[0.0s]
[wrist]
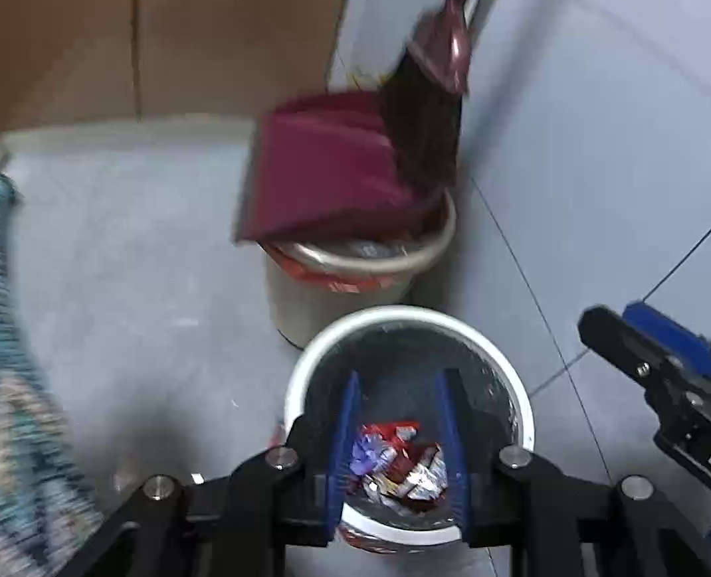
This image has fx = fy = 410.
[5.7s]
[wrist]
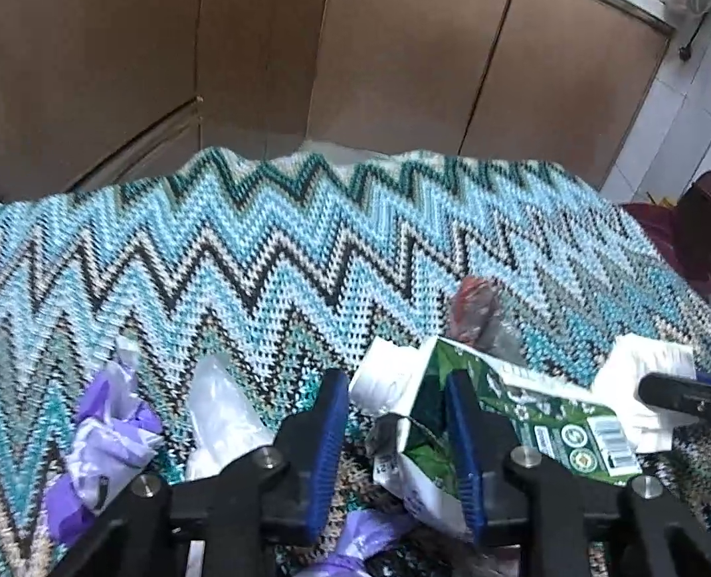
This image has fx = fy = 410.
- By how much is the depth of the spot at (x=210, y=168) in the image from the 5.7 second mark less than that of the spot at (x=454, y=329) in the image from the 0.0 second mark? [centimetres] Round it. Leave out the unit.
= 17
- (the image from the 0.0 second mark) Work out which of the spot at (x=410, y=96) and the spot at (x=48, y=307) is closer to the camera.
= spot at (x=410, y=96)
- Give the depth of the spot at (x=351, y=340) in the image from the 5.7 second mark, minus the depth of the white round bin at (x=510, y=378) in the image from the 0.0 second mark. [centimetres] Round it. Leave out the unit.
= -21
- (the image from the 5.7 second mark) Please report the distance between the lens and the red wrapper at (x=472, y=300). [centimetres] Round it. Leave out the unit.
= 18
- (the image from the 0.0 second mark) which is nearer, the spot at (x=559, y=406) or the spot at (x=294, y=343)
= spot at (x=559, y=406)
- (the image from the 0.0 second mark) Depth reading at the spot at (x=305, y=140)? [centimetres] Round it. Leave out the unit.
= 53
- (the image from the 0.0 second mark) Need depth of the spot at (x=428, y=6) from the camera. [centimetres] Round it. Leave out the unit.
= 57
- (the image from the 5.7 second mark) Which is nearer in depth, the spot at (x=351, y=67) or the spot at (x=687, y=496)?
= spot at (x=687, y=496)
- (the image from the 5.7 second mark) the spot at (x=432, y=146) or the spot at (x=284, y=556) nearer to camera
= spot at (x=284, y=556)
